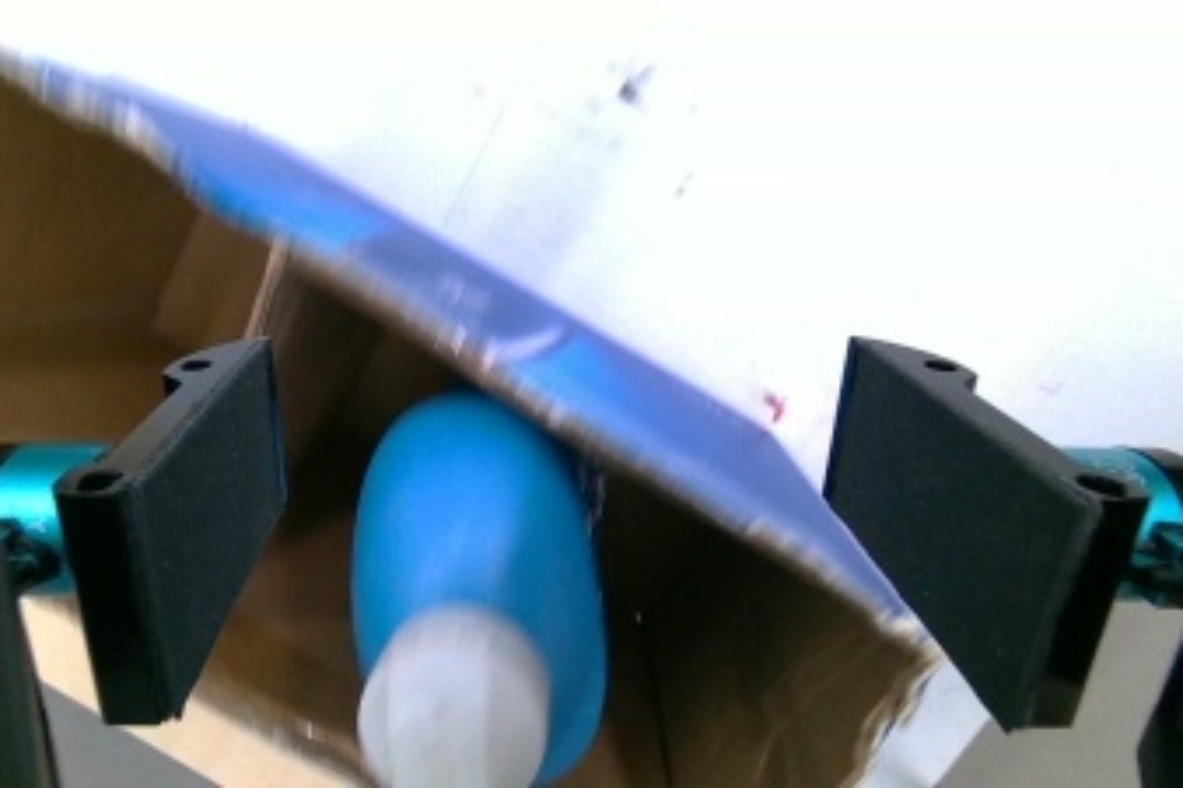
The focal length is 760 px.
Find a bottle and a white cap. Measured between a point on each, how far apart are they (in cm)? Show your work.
Bottle: pixel (477, 607), depth: about 13.6 cm
White cap: pixel (456, 698), depth: about 12.3 cm
Gap across the image: about 1.1 cm
Depth gap = 13.6 - 12.3 = 1.3 cm
Total distance = sqrt(gap across the image^2 + depth gap^2) = sqrt(1.1^2 + 1.3^2) = 1.7 cm
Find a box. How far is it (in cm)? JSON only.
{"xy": [61, 232], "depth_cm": 24.2}
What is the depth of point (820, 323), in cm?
29.6
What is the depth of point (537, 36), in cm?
29.2
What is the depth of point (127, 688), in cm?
7.3
